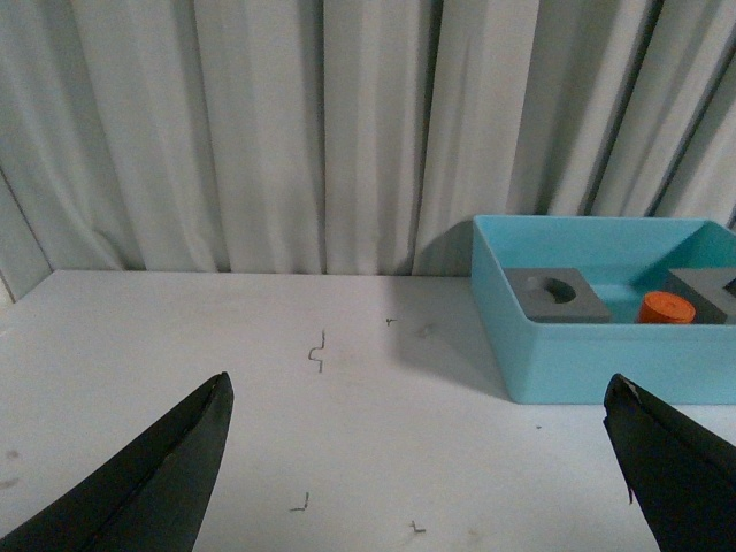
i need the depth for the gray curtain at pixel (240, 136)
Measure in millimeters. 531 mm or so.
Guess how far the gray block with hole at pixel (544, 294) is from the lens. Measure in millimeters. It's roughly 476 mm from the lens.
